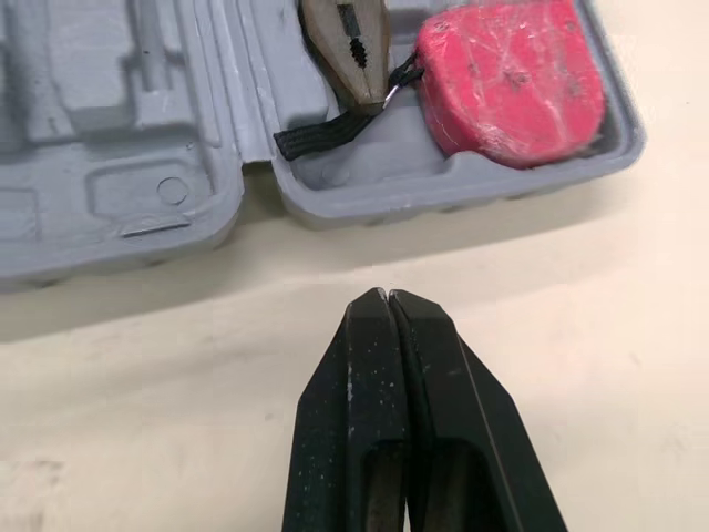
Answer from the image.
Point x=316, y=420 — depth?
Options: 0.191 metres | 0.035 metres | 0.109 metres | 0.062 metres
0.062 metres

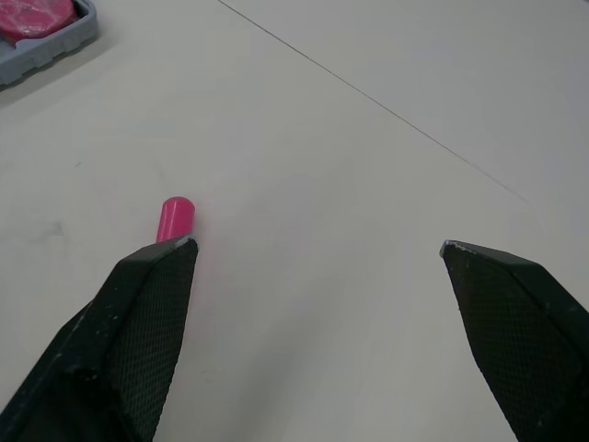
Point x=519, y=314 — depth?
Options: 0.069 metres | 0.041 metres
0.069 metres

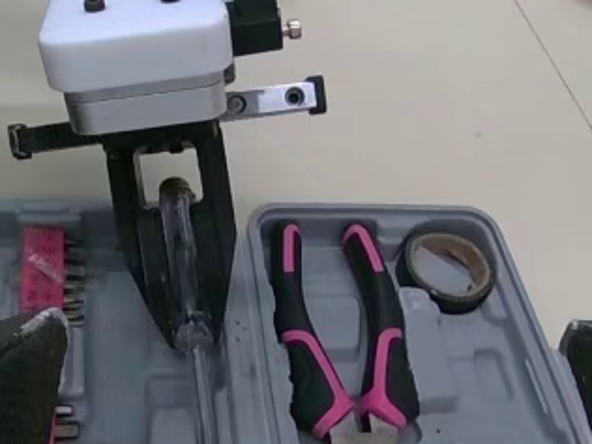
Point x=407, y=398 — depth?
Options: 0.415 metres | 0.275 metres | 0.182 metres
0.275 metres

